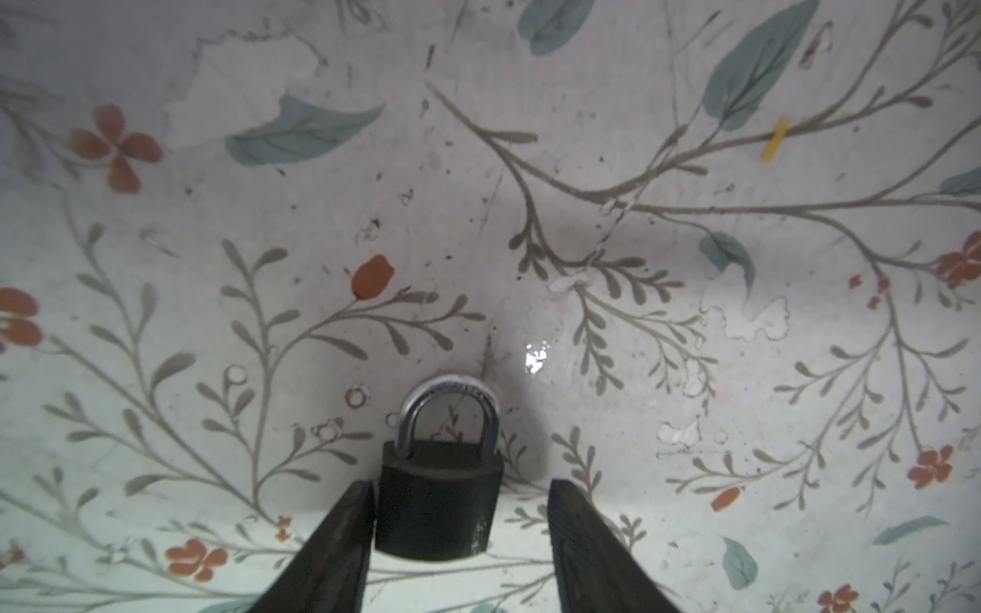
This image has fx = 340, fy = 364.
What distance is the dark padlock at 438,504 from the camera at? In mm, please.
Roughly 85 millimeters
